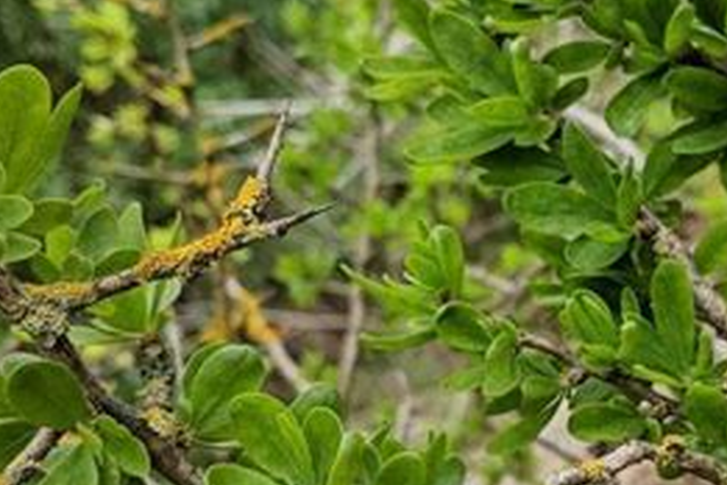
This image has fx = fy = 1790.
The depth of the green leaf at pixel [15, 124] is 32.9 centimetres.
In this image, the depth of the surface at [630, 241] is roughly 39.5 centimetres.
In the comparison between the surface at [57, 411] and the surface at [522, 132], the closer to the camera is the surface at [57, 411].
